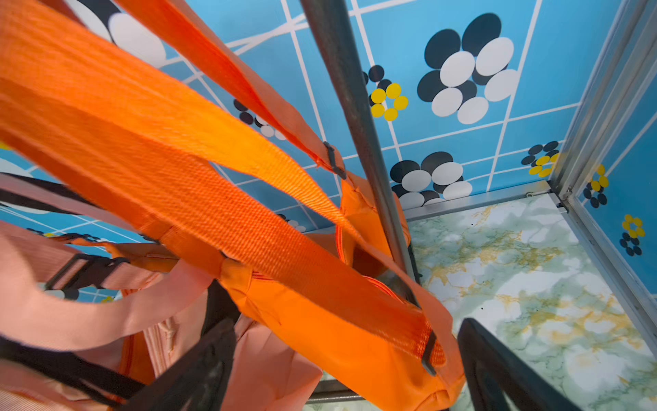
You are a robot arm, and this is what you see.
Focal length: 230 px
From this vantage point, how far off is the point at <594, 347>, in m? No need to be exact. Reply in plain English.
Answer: Its depth is about 0.28 m.
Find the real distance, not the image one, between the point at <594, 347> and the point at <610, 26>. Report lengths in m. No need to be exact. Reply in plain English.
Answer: Close to 0.36 m.
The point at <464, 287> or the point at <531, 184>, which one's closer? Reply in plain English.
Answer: It's the point at <464, 287>.
